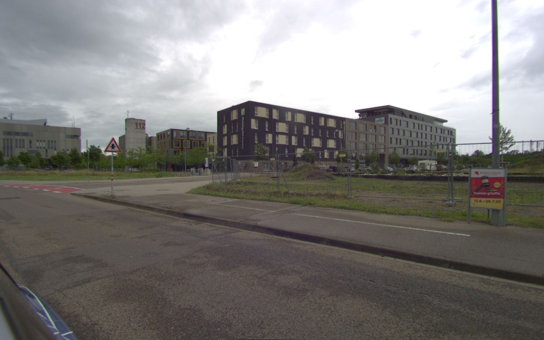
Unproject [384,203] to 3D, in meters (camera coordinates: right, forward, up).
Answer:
(4.44, 10.74, -1.29)

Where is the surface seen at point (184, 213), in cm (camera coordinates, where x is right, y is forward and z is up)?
(-275, 932, -143)

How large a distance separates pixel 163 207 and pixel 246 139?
183 ft

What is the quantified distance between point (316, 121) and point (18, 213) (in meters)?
73.4

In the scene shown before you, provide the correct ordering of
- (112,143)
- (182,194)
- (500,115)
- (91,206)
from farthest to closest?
(182,194) → (112,143) → (91,206) → (500,115)

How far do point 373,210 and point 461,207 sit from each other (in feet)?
10.7

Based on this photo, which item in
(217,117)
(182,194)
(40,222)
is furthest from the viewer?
(217,117)

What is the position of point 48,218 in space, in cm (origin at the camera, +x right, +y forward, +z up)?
(-731, 944, -161)

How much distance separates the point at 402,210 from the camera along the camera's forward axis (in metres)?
8.86

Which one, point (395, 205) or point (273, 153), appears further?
point (273, 153)

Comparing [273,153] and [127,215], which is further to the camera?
[273,153]

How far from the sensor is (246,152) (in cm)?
6611

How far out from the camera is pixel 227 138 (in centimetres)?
7283

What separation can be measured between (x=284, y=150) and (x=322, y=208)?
205 ft

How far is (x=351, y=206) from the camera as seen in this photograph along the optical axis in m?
9.68

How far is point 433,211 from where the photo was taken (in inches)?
341

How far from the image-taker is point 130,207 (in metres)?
11.3

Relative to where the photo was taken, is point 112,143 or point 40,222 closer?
point 40,222

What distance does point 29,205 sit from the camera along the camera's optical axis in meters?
13.7

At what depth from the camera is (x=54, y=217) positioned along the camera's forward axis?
967cm

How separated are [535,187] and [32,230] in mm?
27904

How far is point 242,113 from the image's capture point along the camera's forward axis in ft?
220

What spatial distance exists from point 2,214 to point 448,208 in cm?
1602
